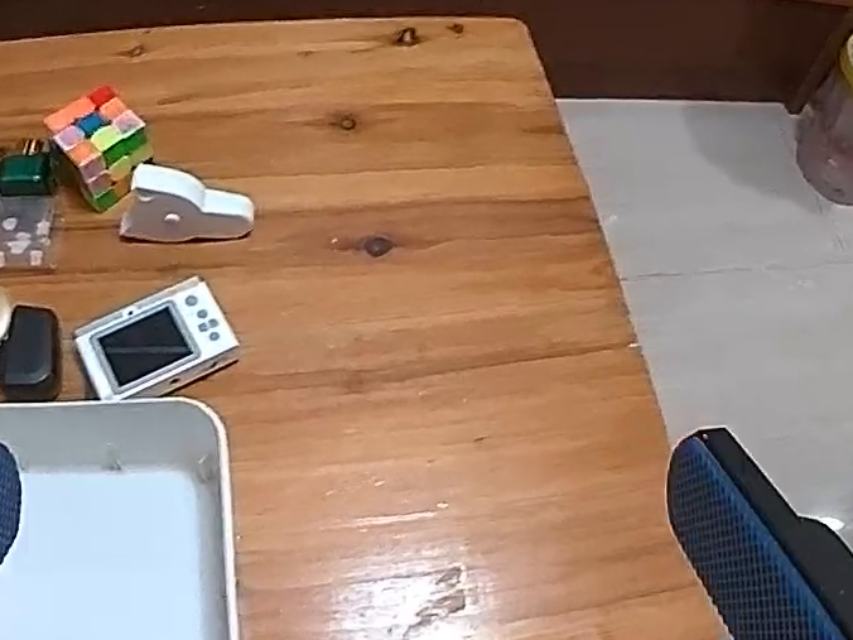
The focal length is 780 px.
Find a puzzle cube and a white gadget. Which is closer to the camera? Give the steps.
Puzzle cube: at (99, 134), depth ≈ 49.4 cm
White gadget: at (169, 338), depth ≈ 44.3 cm
Depths: 44.3 < 49.4
Closer to the camera: white gadget
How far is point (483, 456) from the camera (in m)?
0.436
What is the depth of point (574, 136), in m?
1.463
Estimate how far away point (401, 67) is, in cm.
62.2
